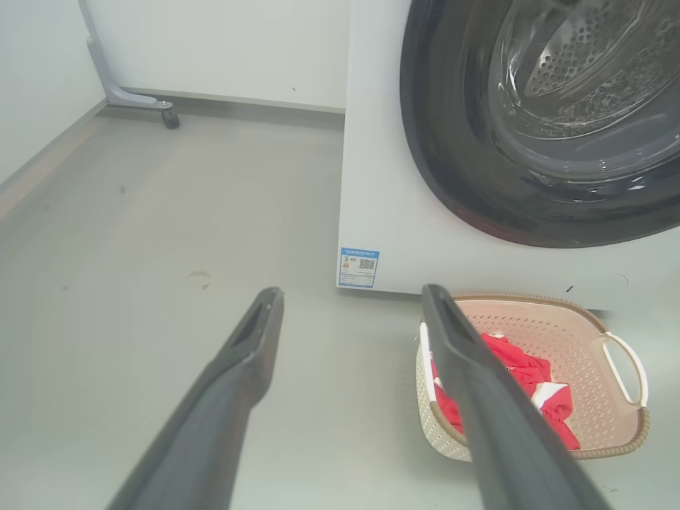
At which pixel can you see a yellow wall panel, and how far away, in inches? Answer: not visible
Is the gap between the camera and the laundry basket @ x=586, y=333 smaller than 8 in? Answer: no
